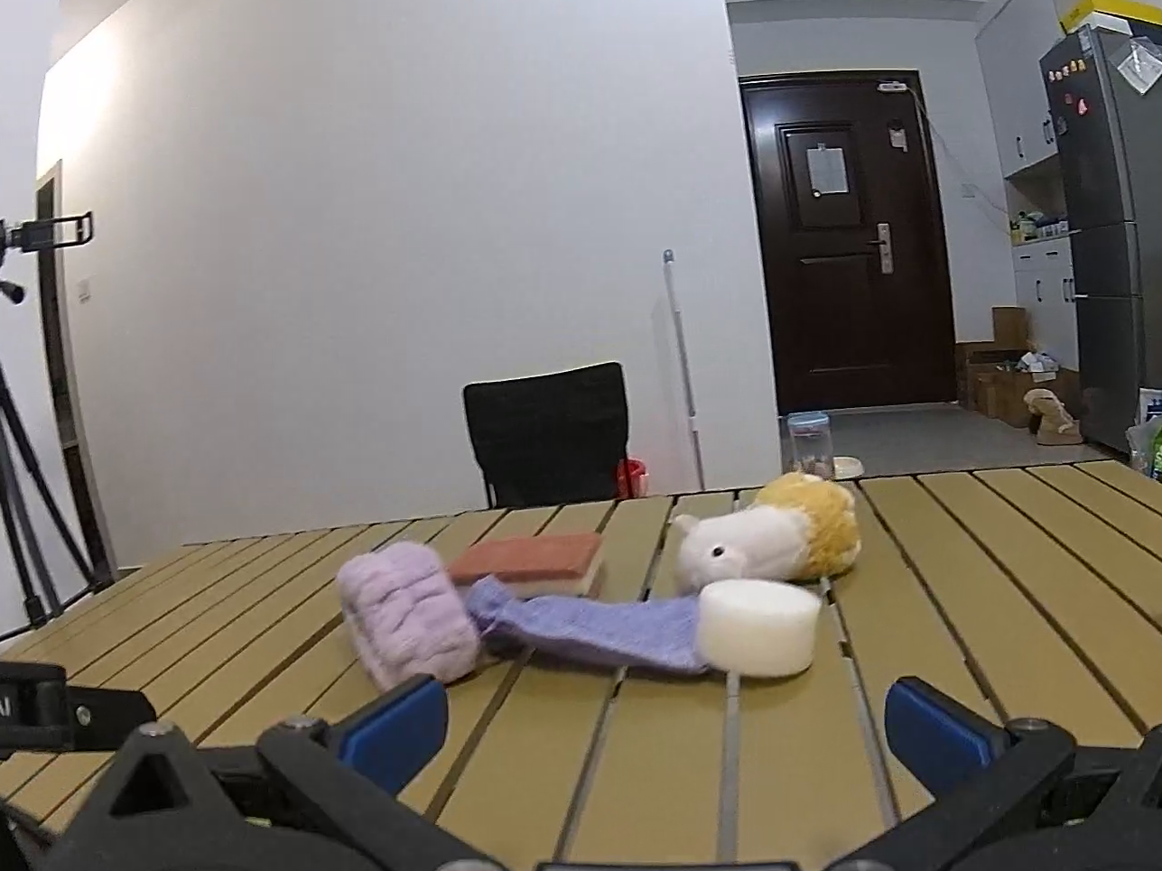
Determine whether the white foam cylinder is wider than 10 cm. Nope.
